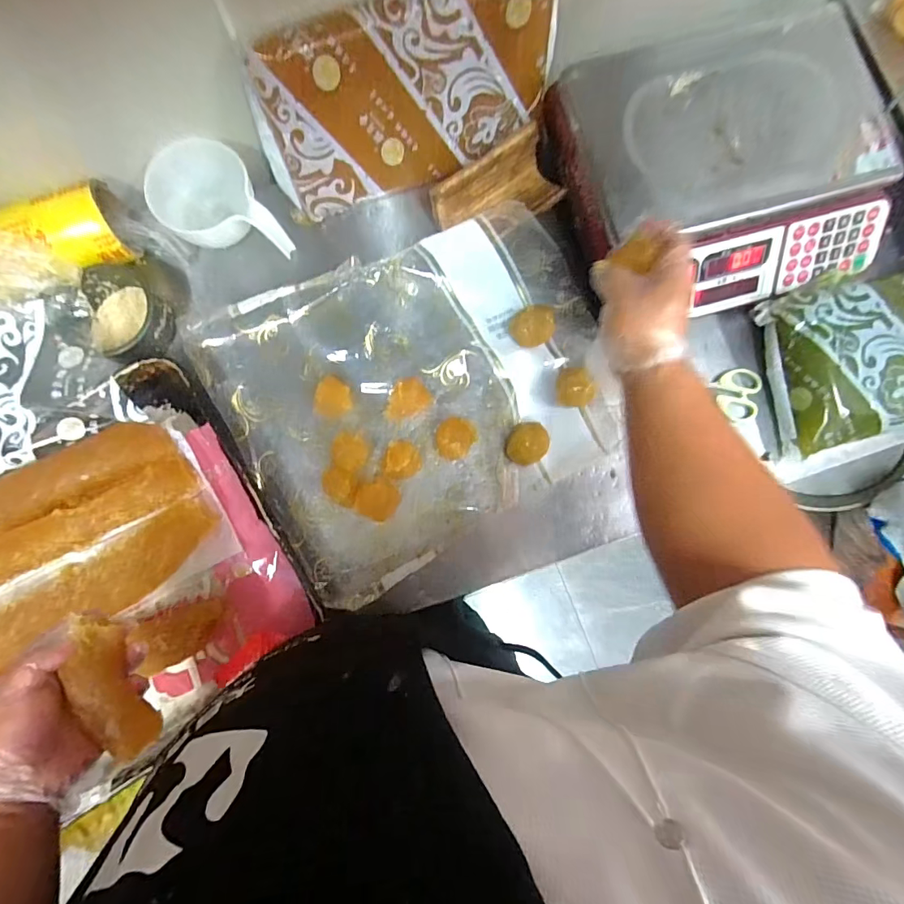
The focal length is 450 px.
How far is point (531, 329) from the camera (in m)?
0.556
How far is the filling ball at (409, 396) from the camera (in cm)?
56.6
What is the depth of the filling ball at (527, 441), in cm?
55.7
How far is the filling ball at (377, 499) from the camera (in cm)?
55.4
